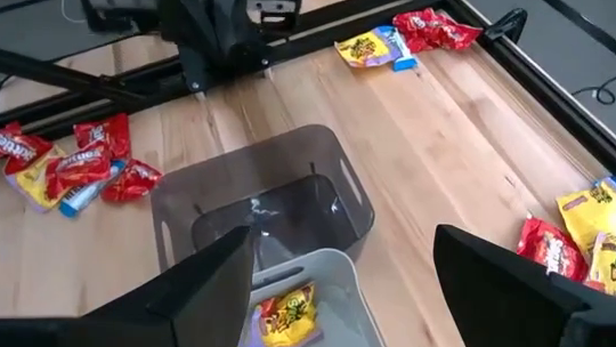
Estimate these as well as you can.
Q1. Tell me how far the end effector's fingertips are from the red packet located at (x=549, y=247).
A) 71.5 cm
B) 35.0 cm
A1. B)

Q2. Tell me how far the end effector's fingertips are from the yellow candy packet located at (x=288, y=324).
A) 7.4 cm
B) 26.0 cm
C) 48.6 cm
D) 13.9 cm
A2. B)

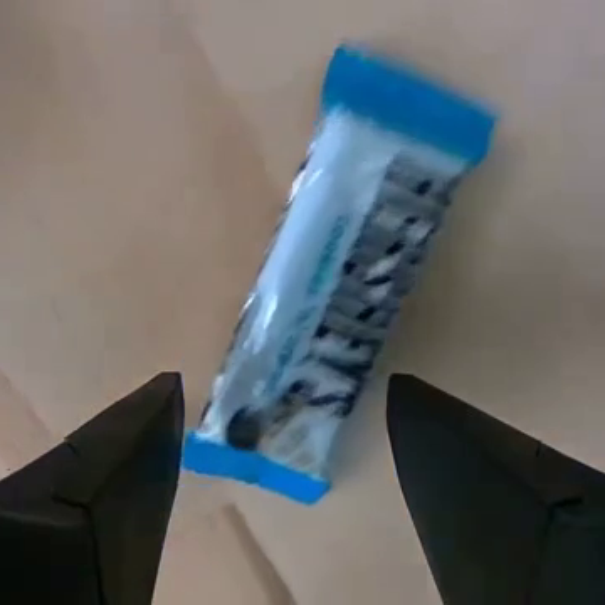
Q3. Tell me how far the end effector's fingertips are from the slim blue-and-white candy bar located at (x=400, y=140).
A) 2.6 cm
B) 11.1 cm
C) 22.7 cm
D) 5.4 cm
A3. D)

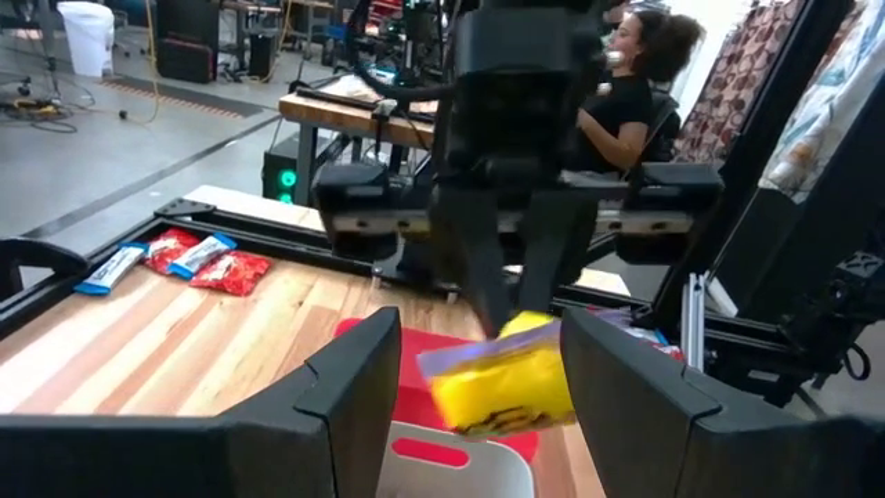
Q4. Tell me how far the end effector's fingertips are from the yellow candy packet located at (x=499, y=386).
A) 4.0 cm
B) 8.8 cm
A4. A)

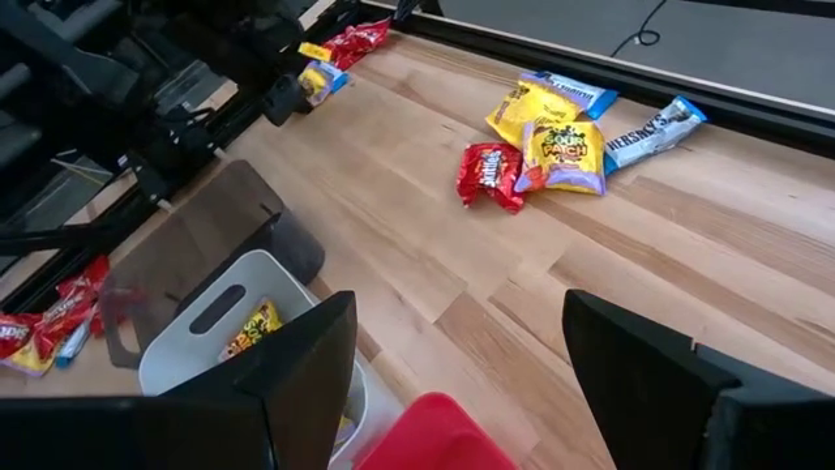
Q5. Tell me how far the end effector's fingertips are from the red packet located at (x=488, y=171).
A) 15.2 cm
B) 29.5 cm
A5. B)

